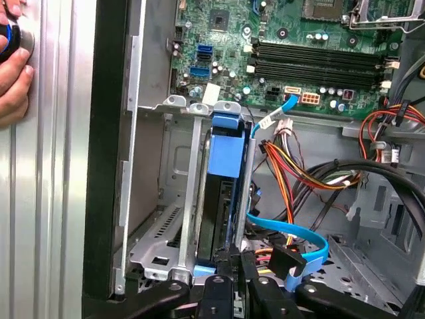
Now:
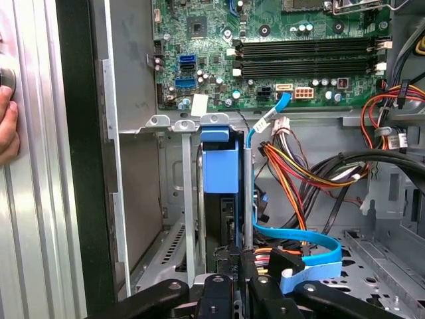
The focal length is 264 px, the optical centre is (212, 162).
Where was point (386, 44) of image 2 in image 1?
[393, 64]
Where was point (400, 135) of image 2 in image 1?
[393, 150]
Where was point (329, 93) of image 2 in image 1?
[334, 102]
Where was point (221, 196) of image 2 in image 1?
[222, 179]
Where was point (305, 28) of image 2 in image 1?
[321, 37]
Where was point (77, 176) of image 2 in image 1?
[93, 140]
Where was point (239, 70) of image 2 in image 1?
[253, 68]
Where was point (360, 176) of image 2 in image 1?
[350, 183]
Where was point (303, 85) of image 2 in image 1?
[310, 91]
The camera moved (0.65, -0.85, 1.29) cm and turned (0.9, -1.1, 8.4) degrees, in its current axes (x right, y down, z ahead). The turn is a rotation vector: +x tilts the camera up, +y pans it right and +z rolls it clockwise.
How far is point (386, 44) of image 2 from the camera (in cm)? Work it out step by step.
Match in image 1: (393, 64)
Lens distortion: small
Without the rotation = (393, 64) rotated by (-0.9, 1.1, -8.4) degrees = (383, 42)
Disparity in x = 383 - 386 = -3 px, too small to triangulate
Depth ~ 25.1 cm
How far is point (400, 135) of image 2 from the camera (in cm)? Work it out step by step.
Match in image 1: (393, 150)
Lens distortion: small
Without the rotation = (393, 150) rotated by (-0.9, 1.1, -8.4) degrees = (397, 127)
Disparity in y = 127 - 135 = -8 px, too small to triangulate
Depth ~ 23.9 cm
